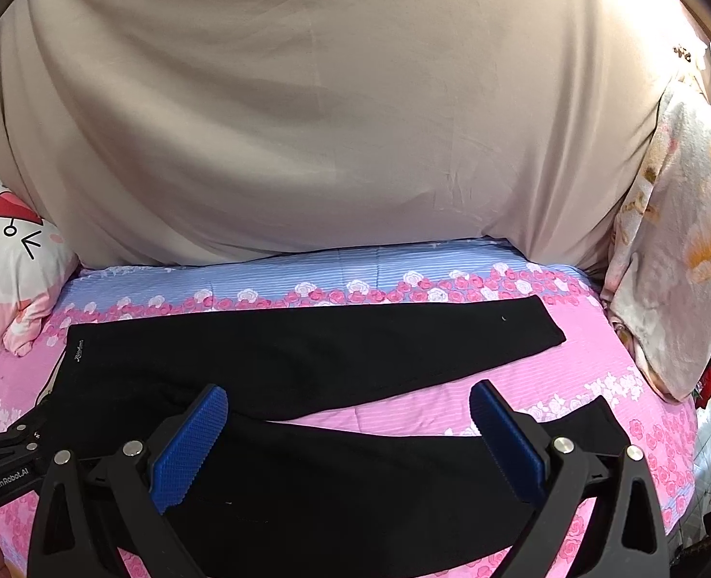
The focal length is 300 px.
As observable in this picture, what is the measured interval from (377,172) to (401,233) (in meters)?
0.15

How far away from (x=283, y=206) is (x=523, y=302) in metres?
0.43

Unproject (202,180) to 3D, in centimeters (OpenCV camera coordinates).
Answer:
(-21.5, -15.5, 36.1)

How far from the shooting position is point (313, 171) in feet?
1.24

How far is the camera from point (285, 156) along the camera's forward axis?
0.36 m

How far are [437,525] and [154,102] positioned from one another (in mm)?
591

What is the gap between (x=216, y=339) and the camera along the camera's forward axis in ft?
1.29

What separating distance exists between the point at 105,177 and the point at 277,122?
1.126 feet

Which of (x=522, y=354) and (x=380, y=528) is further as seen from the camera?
(x=522, y=354)

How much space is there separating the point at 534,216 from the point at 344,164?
37.5 cm

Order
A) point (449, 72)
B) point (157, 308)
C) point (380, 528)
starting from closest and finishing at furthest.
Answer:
point (380, 528), point (449, 72), point (157, 308)

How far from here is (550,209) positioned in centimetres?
46.6

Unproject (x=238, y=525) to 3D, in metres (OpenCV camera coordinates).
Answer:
(-0.112, 0.230, 0.205)

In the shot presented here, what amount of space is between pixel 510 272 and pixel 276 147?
1.579 ft

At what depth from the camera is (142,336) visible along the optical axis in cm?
38.4

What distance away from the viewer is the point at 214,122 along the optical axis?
310mm

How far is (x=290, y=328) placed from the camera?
41.7cm

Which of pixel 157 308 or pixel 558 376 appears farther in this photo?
pixel 157 308

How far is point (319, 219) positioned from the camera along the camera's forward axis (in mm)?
451

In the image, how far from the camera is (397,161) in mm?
382

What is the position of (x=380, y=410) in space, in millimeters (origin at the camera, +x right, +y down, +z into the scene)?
(31, 144, 333)

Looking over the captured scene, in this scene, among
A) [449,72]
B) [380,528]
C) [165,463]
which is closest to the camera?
[165,463]

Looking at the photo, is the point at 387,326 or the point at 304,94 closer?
the point at 304,94
